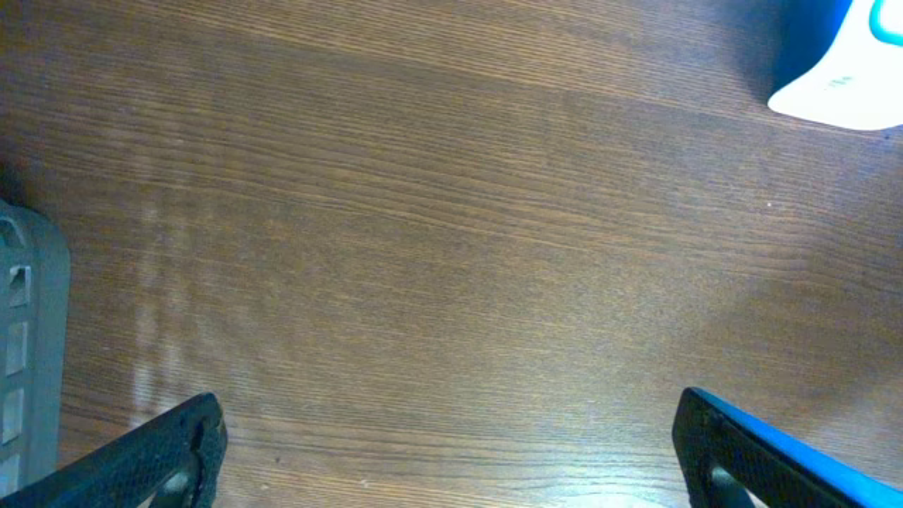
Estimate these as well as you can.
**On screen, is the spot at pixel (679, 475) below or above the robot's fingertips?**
below

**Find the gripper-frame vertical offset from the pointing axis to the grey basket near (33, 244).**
3.8 cm down

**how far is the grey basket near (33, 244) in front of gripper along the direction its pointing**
16.7 cm

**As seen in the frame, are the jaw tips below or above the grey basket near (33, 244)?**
below

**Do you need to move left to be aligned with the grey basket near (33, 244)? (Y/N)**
Y

